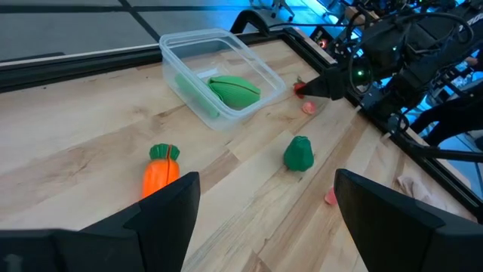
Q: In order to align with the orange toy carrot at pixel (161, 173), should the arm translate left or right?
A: left
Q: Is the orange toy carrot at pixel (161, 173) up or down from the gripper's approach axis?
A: down
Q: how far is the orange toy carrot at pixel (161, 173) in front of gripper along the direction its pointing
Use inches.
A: 5.3 inches
